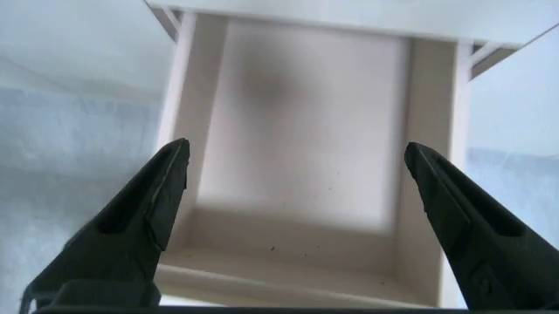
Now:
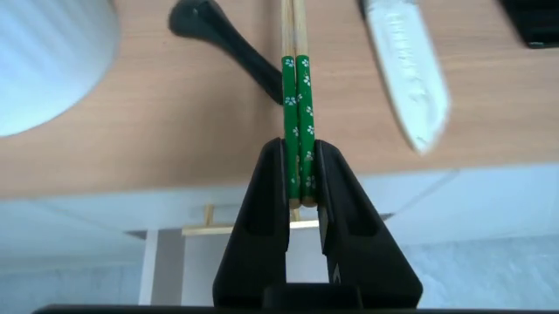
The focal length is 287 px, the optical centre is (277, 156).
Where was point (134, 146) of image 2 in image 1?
out of view
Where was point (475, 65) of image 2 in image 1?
out of view
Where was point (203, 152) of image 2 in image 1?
out of view
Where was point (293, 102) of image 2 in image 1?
out of view
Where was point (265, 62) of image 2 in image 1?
out of view
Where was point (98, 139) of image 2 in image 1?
out of view
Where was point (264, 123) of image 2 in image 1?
out of view
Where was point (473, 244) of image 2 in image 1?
[525, 158]
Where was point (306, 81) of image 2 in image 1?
out of view
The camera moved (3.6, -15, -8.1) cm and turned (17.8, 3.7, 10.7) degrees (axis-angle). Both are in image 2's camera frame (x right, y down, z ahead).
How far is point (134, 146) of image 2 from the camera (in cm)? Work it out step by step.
In image 1: out of view, so can't triangulate
Depth by eye ≈ 22.4 cm
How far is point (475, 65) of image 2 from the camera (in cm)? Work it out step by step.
In image 1: out of view, so can't triangulate
Depth by eye ≈ 26.0 cm
